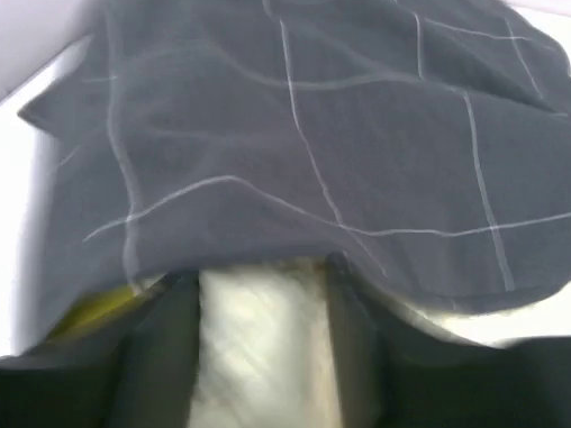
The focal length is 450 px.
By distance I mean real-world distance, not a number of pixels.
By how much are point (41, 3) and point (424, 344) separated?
0.72 metres

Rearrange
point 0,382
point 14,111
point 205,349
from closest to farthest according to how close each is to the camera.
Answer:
point 0,382
point 205,349
point 14,111

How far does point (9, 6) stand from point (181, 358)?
66.0 centimetres

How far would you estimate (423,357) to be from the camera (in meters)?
0.06

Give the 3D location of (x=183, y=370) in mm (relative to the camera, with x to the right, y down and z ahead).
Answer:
(-26, 40, 113)

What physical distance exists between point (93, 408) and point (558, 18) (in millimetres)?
551

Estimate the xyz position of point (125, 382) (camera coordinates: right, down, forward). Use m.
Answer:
(-0.026, 0.028, 0.073)

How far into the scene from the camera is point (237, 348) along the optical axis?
0.12 m

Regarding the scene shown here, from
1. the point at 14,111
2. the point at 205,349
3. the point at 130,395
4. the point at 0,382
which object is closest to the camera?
the point at 0,382

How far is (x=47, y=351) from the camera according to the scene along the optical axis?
7.2cm

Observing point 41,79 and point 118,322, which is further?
point 41,79

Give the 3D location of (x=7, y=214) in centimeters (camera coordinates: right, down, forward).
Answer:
(-28.2, 0.0, 44.3)

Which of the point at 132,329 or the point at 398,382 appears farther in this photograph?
the point at 132,329

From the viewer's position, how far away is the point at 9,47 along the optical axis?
0.60 meters

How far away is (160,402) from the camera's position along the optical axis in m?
0.09

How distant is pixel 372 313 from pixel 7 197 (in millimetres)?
480

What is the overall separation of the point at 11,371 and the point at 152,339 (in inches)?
1.75

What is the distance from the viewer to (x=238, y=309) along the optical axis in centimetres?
12.7

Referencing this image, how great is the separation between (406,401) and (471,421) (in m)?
0.01

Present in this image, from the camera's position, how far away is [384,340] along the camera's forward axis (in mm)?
75

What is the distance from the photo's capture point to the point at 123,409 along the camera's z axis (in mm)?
72

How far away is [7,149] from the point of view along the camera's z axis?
1.630 ft
